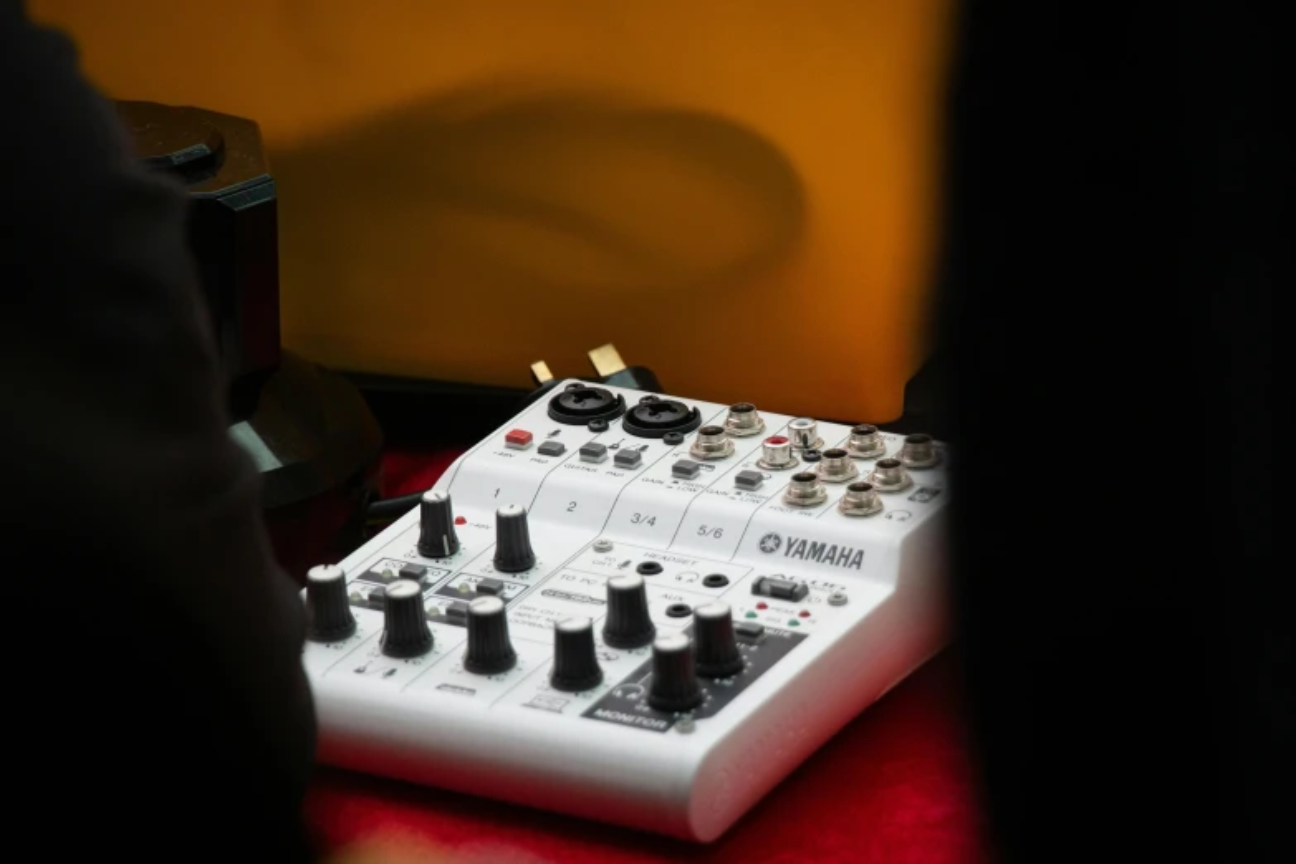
3D dist the audio mixer @ 631,609 to the point at 515,96: 289 mm
the point at 556,126 z-depth: 1103 mm
the audio mixer @ 631,609 observed depth: 876 mm
depth to the point at 247,720: 645 mm
the point at 515,96 depth (from camera): 1103 mm
distance the point at 684,158 to the point at 556,126: 52 mm
viewer distance to the point at 684,158: 1081 mm
